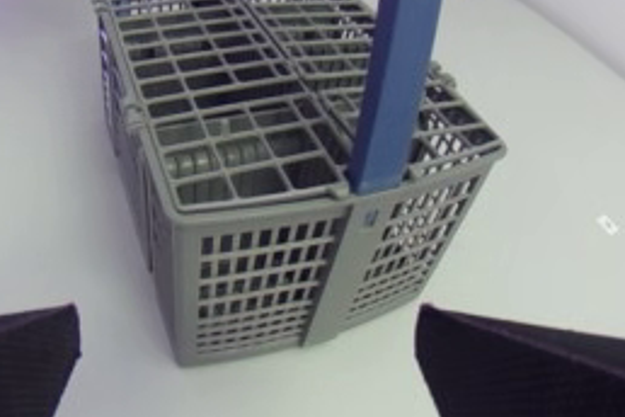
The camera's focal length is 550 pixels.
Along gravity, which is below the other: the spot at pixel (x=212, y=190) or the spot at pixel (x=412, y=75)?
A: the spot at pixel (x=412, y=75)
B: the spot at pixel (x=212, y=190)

B

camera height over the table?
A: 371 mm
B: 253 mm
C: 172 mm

B

